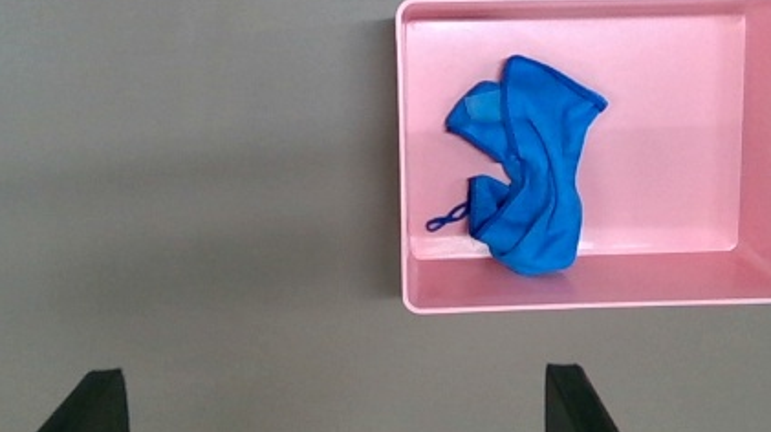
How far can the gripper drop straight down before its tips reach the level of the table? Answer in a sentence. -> The drop is 468 millimetres.
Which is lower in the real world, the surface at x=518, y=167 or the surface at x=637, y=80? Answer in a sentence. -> It's the surface at x=637, y=80.
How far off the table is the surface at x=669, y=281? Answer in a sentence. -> It's 58 millimetres up.
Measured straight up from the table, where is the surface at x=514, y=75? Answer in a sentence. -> It's 17 millimetres up.
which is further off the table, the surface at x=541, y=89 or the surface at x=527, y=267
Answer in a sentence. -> The surface at x=527, y=267 is higher.
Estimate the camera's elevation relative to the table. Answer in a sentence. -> It's 623 millimetres up.
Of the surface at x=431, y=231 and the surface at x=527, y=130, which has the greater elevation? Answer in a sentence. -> The surface at x=527, y=130 is higher.
